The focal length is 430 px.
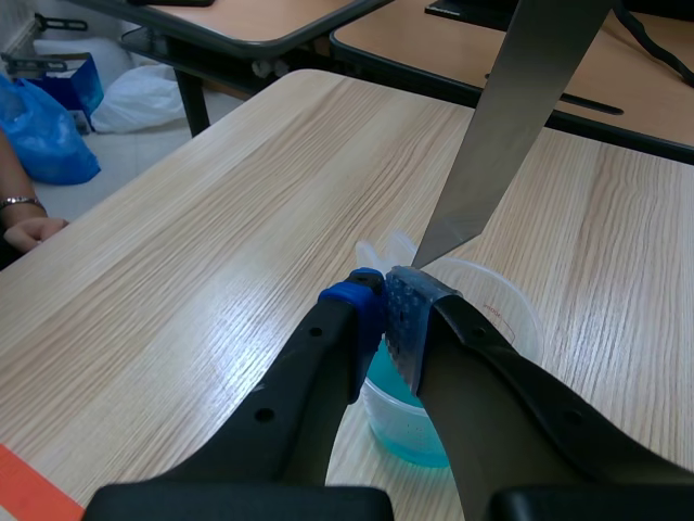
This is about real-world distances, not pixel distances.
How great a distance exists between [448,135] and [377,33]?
0.35 meters

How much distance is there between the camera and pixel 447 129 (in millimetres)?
495

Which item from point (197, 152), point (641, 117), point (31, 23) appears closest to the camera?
point (197, 152)

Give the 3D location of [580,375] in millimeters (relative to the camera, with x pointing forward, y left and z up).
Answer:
(287, -156, -72)

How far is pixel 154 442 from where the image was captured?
0.25m

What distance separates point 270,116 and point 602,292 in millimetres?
391

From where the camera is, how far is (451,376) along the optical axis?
0.263 feet

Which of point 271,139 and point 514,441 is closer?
point 514,441

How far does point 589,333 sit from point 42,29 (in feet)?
9.89

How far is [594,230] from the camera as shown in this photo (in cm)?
38.4

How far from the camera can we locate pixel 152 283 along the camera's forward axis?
0.33m

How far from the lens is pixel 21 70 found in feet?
6.32

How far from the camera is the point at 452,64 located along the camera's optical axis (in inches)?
25.31

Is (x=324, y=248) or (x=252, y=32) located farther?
(x=252, y=32)

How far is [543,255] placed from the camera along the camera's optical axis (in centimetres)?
36.2

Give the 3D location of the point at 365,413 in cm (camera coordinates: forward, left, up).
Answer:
(26.4, -0.9, -8.9)

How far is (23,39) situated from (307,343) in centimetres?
287.9

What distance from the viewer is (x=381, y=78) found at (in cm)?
67.0

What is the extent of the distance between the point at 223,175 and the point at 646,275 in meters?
0.39

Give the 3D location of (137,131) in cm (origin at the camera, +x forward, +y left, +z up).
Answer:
(202.4, 102.2, 65.6)

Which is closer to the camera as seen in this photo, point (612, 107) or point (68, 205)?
point (612, 107)

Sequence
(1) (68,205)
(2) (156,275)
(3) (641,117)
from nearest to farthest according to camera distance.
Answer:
(2) (156,275) < (3) (641,117) < (1) (68,205)

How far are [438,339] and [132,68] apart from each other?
2.60m
